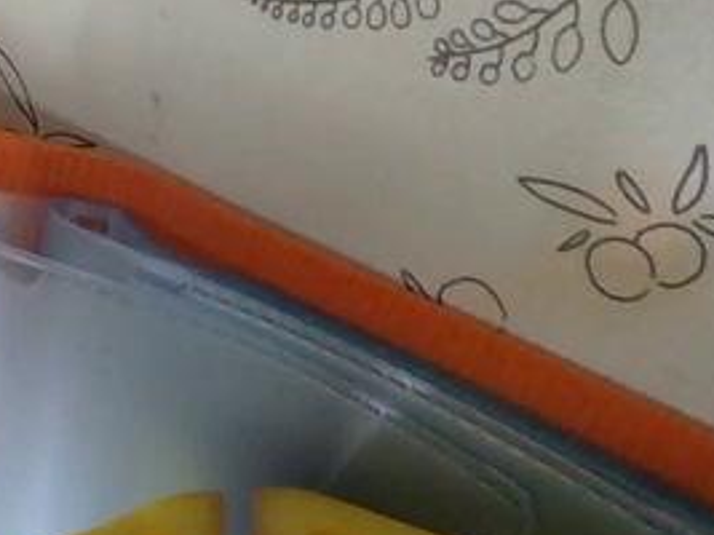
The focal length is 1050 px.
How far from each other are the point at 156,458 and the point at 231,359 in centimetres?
1.3

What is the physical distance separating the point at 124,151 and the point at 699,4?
5.4cm

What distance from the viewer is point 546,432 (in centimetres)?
8.7

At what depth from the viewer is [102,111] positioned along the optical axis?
0.334 ft

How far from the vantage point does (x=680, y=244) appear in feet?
0.266

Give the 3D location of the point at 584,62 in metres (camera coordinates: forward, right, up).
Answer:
(0.081, 0.017, 0.016)

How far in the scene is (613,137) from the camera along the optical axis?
0.081m

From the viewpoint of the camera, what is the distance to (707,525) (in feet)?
0.273

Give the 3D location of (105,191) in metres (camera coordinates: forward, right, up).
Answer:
(0.099, -0.024, 0.007)

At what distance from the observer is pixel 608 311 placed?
0.278 feet

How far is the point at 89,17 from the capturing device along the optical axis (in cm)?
10.0

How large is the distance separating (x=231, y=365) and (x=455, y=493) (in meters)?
0.022

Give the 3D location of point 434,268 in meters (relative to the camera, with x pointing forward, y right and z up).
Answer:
(0.090, 0.006, 0.000)

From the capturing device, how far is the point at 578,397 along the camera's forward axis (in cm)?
8.6

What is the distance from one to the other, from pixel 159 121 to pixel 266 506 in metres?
0.037

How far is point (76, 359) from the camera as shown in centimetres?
9.8

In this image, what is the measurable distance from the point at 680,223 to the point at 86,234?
0.051 metres

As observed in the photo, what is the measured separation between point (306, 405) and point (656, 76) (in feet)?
0.128
